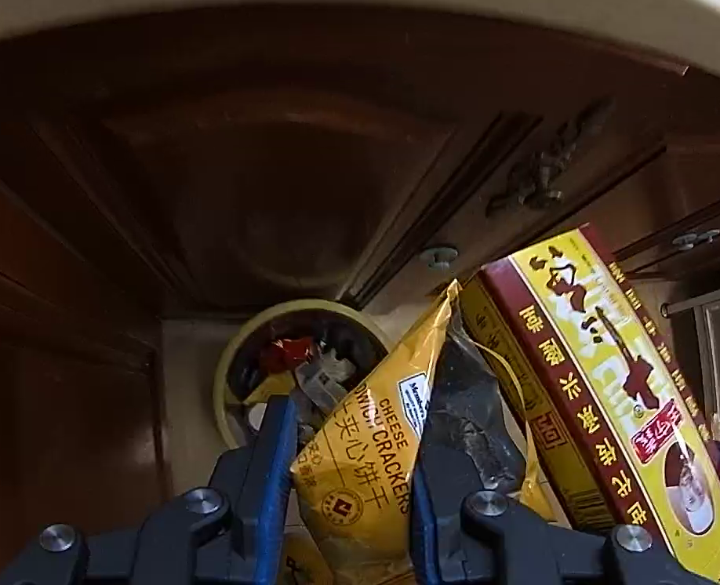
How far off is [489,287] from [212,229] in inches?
12.51

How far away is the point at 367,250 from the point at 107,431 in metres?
0.325

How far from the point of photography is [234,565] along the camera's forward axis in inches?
2.55

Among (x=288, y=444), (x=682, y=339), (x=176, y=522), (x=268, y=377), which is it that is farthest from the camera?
(x=682, y=339)

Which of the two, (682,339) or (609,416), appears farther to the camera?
(682,339)

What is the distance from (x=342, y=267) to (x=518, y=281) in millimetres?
422

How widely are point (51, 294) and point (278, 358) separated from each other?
43.8cm

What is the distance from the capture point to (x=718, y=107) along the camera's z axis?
23.3 centimetres

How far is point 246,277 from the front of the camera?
21.84 inches

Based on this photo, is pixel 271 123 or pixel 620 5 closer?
pixel 620 5

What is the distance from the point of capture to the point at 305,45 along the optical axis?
6.90 inches

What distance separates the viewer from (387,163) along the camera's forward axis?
0.292 m

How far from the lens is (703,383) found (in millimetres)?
893

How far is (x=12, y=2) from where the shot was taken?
0.346ft

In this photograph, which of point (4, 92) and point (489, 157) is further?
point (489, 157)

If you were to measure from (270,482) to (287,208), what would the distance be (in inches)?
11.58

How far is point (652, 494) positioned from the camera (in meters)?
0.096

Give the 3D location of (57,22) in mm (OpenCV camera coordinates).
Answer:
(-103, -94, 124)

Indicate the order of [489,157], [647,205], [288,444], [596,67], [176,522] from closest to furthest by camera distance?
[176,522] < [288,444] < [596,67] < [489,157] < [647,205]

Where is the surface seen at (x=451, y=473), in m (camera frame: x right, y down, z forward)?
(0.018, 0.035, 0.088)

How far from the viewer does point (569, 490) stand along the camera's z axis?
0.105 metres

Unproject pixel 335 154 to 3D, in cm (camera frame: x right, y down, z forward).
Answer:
(-1.4, -8.1, 27.8)

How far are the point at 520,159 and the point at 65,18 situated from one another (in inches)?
10.08
